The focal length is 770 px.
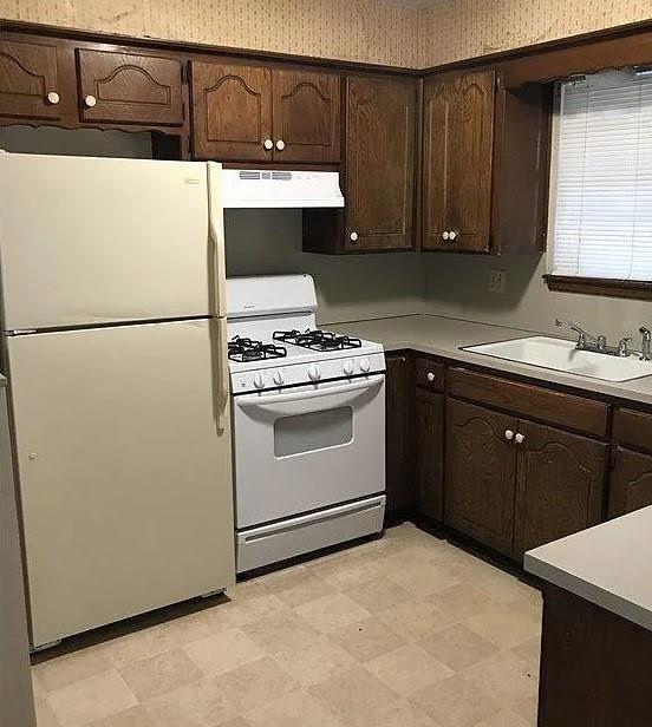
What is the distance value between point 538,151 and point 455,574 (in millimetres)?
1886

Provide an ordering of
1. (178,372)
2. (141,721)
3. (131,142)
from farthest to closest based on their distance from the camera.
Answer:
(131,142) → (178,372) → (141,721)

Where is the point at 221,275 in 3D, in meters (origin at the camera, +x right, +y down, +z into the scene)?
(-0.37, -0.31, 2.75)

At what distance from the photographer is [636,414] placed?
259cm

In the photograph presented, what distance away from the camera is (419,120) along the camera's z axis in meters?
3.65

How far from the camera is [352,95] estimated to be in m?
3.42

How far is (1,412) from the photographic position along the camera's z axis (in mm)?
1942

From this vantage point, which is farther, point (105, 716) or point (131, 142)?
point (131, 142)

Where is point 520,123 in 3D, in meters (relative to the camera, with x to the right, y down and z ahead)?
(0.84, -1.04, 3.36)

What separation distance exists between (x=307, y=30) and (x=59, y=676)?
9.10 ft

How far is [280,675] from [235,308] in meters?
1.57

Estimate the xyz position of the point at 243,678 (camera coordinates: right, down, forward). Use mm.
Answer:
(-266, 1020, 2504)

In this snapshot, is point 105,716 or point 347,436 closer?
point 105,716

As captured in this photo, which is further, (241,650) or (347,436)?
(347,436)

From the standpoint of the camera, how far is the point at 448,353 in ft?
10.8

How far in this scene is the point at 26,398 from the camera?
2.45 metres

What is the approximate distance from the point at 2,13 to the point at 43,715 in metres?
2.35

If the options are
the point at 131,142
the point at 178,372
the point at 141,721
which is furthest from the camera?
the point at 131,142

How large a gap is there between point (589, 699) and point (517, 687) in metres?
1.27

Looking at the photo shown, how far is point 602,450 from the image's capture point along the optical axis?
271 cm

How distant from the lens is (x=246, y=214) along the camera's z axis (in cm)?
356

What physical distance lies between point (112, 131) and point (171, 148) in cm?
26

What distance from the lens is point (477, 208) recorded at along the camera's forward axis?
3438mm
